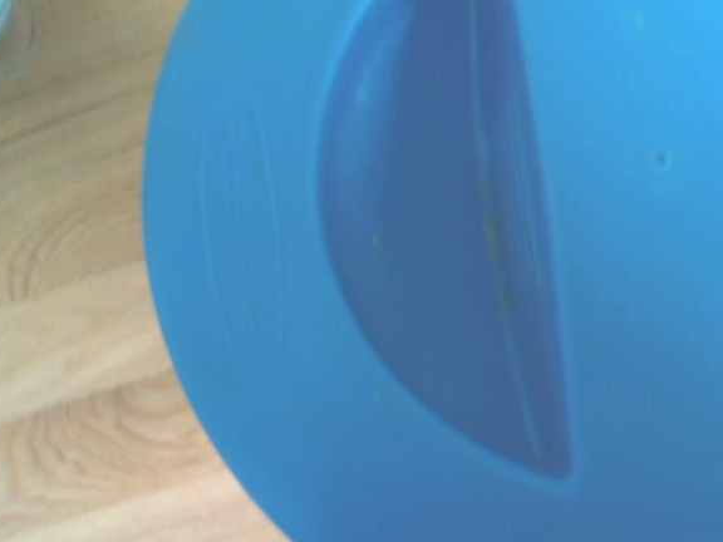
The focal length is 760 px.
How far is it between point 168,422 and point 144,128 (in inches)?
5.27

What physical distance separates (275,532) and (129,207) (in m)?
0.159

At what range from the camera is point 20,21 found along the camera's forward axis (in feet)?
1.164

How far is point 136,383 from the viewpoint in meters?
0.342

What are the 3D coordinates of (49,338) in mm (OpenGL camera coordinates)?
(-140, -30, -345)

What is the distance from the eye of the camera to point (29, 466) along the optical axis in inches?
13.41

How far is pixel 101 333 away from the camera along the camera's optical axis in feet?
1.129

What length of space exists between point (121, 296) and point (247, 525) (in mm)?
116

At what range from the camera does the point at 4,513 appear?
13.36 inches

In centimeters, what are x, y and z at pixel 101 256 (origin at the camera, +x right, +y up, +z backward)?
(-11.8, 0.7, -34.7)

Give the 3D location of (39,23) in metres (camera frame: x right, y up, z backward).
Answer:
(-0.149, 0.115, -0.357)

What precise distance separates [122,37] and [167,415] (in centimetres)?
17.5

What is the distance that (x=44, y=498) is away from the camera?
33.9cm

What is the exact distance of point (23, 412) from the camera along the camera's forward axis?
343 mm

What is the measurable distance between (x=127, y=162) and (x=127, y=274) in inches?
2.02

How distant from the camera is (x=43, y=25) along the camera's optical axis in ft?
1.172

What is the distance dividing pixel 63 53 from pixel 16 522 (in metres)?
0.213

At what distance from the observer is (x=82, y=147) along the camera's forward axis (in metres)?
0.352
